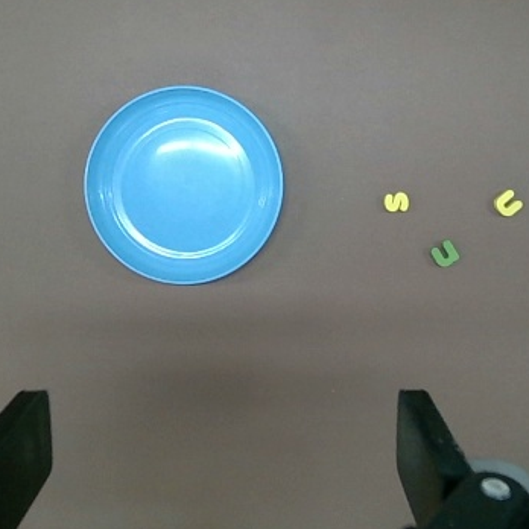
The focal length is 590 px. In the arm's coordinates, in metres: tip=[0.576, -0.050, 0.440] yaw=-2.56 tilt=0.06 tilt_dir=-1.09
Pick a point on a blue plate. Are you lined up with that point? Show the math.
Blue plate: at (184, 184)
Going straight down, the gripper lands at: (251, 230)
Offset right in the picture ≈ -0.067 m
Offset up in the picture ≈ 0.048 m
Picture right, in the arm's axes = (cos(yaw), sin(yaw)) = (cos(-2.56), sin(-2.56)) = (-0.836, -0.549)
Picture up, in the arm's axes = (-sin(yaw), cos(yaw)) = (0.549, -0.836)
Move = offset right * picture right + offset up * picture up = -0.067 * (-0.836, -0.549) + 0.048 * (0.549, -0.836) = (0.082, -0.003) m
New position = tip + move = (0.576, -0.050) + (0.082, -0.003) = (0.658, -0.053) m
Length of the move = sqrt(0.082^2 + (-0.003)^2) = 0.082 m
Lined up (within 0.02 m)? 0.082 >= 0.02, so no
